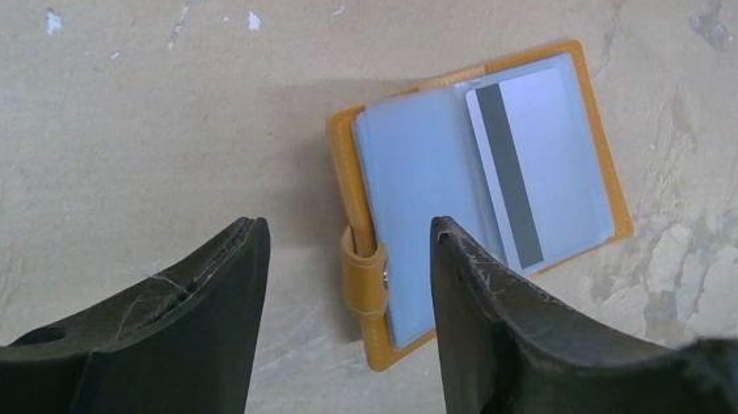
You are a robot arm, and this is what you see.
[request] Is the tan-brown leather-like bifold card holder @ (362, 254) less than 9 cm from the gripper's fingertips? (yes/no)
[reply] Yes
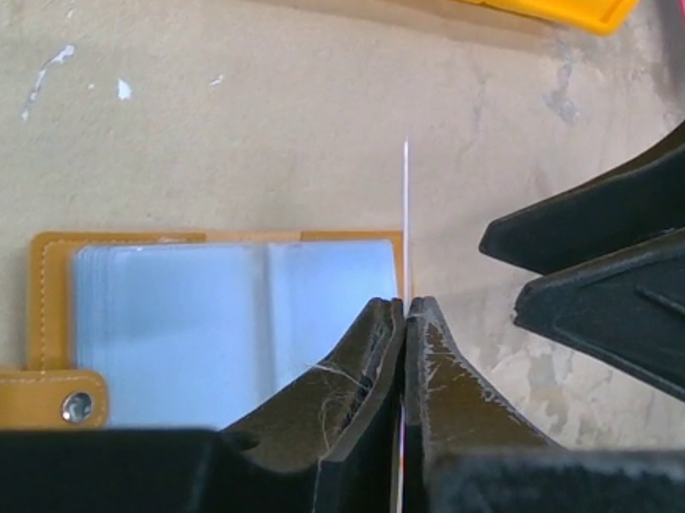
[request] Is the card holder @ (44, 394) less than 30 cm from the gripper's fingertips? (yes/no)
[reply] Yes
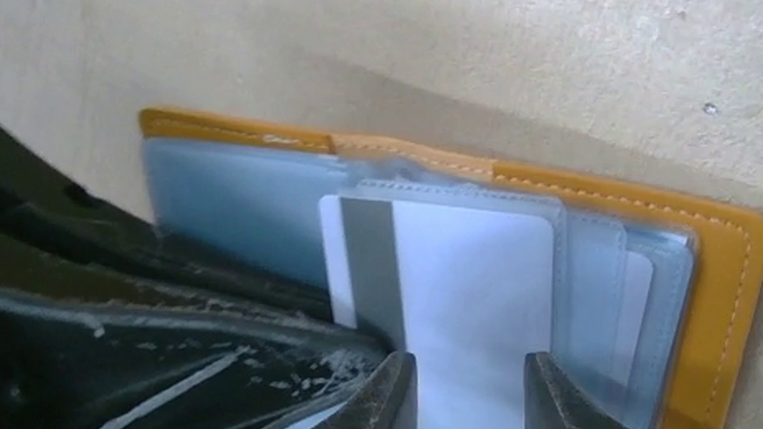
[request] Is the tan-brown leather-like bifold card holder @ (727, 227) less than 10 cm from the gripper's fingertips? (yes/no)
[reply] Yes
